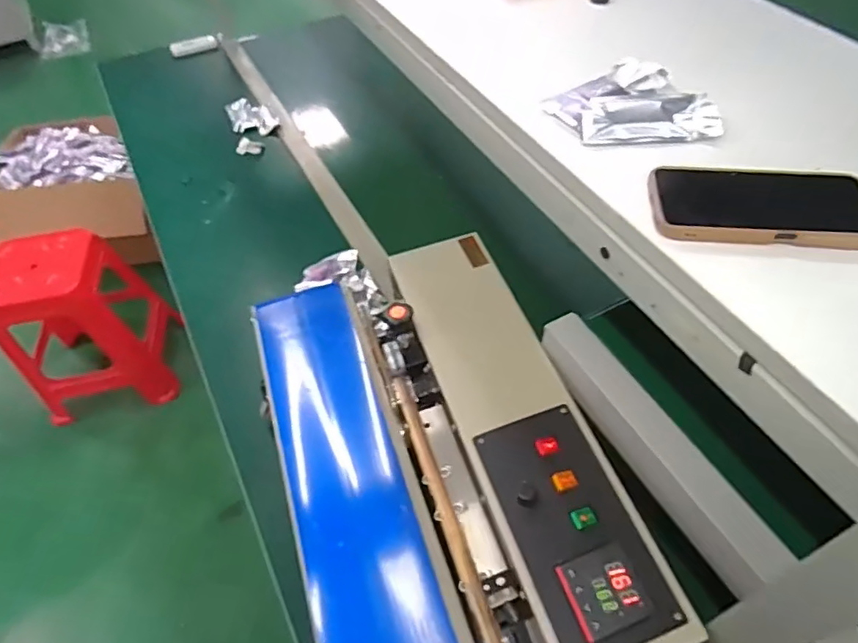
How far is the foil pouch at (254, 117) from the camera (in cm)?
144.9
